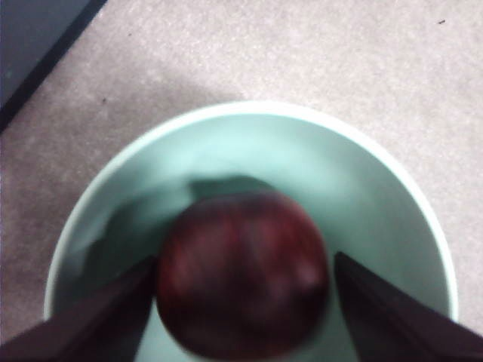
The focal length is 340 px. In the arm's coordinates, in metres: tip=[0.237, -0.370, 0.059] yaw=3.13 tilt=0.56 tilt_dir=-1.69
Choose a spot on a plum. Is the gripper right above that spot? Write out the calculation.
Plum: at (243, 273)
Where the gripper would land: (250, 263)
Error right in the image ≈ -0.005 m
Error up in the image ≈ -0.001 m
Image right, in the arm's axes = (cos(yaw), sin(yaw)) = (cos(3.13), sin(3.13)) = (-1.000, 0.012)
Image up, in the arm's axes = (-sin(yaw), cos(yaw)) = (-0.012, -1.000)
Move = error right × image right + error up × image up = -0.005 × (-1.000, 0.012) + (-0.001) × (-0.012, -1.000) = (0.005, 0.001) m
Goal = tip + move = (0.237, -0.370) + (0.005, 0.001) = (0.242, -0.369) m
Length of the move = √(0.005² + 0.001²) = 0.005 m
Lined up (within 0.02 m)? 0.005 < 0.02, so yes
